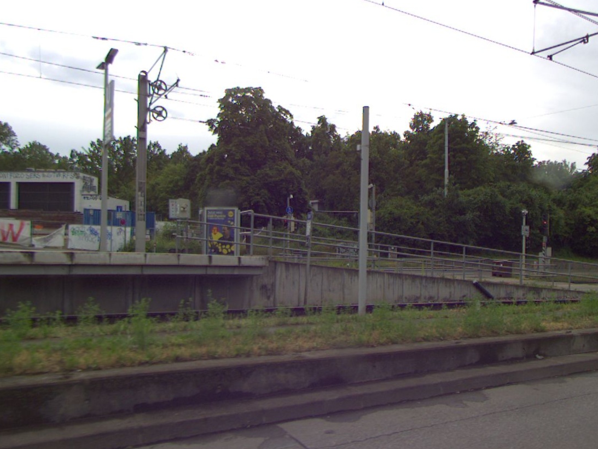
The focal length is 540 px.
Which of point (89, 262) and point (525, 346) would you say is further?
point (89, 262)

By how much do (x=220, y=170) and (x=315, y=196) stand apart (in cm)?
1896

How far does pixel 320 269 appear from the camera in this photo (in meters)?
12.2

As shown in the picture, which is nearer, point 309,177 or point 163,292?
point 163,292

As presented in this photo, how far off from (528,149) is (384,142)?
18.9 m

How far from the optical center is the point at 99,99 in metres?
11.8

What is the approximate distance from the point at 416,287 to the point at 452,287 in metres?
1.28

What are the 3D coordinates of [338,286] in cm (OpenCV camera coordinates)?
(91, 138, 1245)

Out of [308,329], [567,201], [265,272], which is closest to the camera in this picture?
[308,329]

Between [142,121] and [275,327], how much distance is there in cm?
1556

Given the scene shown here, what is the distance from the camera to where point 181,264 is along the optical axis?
9.92m

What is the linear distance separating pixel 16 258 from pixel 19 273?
751 mm

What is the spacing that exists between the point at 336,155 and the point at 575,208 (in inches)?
902

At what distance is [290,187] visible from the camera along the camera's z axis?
37.9m

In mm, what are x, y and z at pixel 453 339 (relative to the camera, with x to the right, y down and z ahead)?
(1771, 1271, 6140)

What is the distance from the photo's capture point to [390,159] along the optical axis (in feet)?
212

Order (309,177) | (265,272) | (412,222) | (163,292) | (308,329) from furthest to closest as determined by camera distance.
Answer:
(309,177)
(412,222)
(265,272)
(163,292)
(308,329)

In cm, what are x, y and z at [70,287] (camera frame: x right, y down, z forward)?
(-402, 106, 947)

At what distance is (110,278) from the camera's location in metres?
9.85

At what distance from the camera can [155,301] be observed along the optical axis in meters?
10.2

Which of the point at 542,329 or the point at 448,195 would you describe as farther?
the point at 448,195

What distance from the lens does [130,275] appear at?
394 inches

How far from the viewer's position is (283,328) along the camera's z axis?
5.90 m
